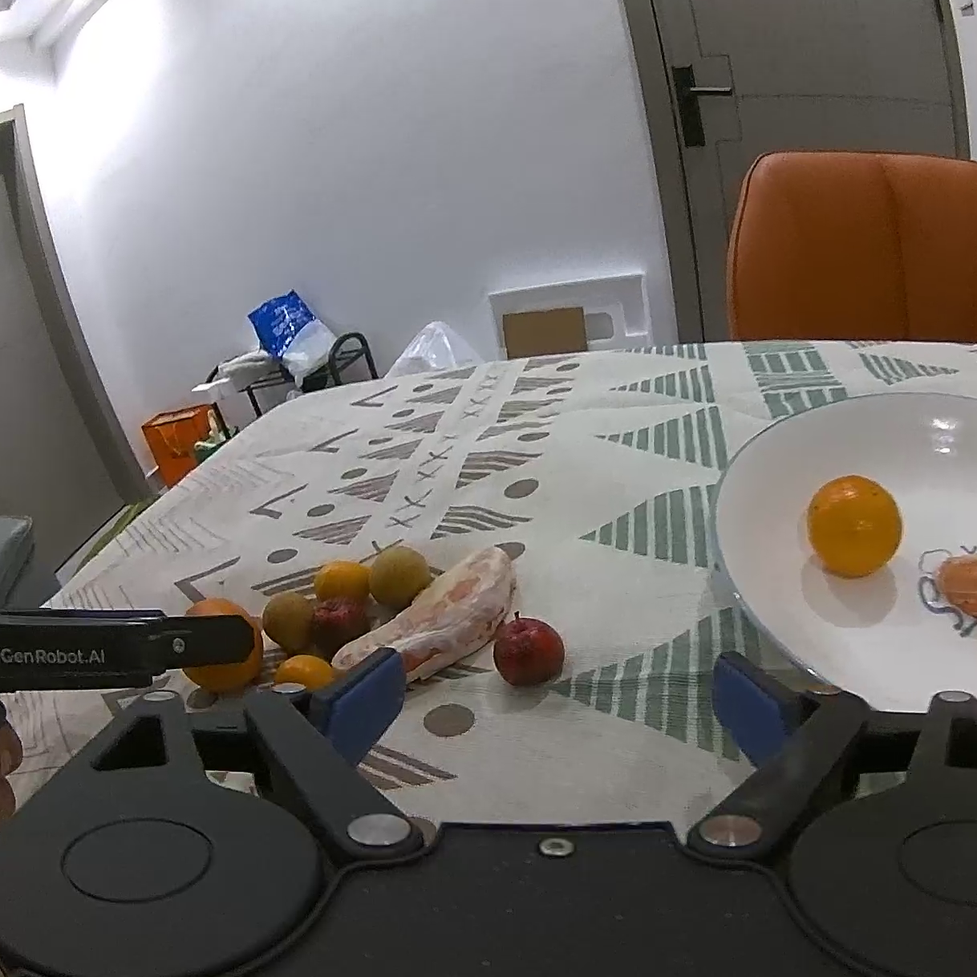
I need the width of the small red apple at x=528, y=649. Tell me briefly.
Probably around 25 mm.
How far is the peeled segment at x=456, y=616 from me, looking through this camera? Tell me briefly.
224 mm, roughly.
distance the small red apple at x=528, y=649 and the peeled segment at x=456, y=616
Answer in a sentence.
It comes to 35 mm.
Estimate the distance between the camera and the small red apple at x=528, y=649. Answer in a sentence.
It's about 204 mm away.
